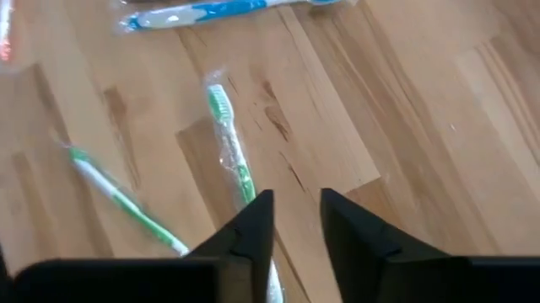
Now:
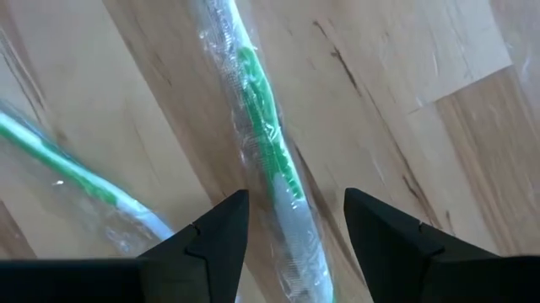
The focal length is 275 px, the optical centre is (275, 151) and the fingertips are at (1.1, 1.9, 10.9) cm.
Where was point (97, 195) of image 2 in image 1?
[162, 240]
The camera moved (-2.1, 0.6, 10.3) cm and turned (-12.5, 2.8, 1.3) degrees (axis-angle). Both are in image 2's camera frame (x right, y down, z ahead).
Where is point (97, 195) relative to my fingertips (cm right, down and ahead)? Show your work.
In image 1: (162, 240)
Lens distortion: small
With the camera's turn undone = (162, 240) rotated by (12.5, -2.8, -1.3) degrees = (153, 181)
Shift in x = 153 − 97 = 56 px
Pixels from centre = 153 − 275 = -122 px
Depth = (focal length × move right − pixels from centre × move ahead) / shift = (275 × (-2.1) − (-122) × 10.3) / 56 = (-577.5 − (-1256.6)) / 56 = 679.1 / 56 = 12.1 cm
Right of the camera = (x − centre x) × depth / focal length = (97 − 275) × 12.1 / 275 = -7.8 cm
Down from the camera = (y − centre y) × depth / focal length = (195 − 151) × 12.1 / 275 = 1.9 cm
Offset = (right, down, depth) − fingertips = (-7.8, 1.9, 12.1) − (1.1, 1.9, 10.9) = (-8.9, 0.0, 1.2) cm
If I closed now, would that point be between the fingertips? no
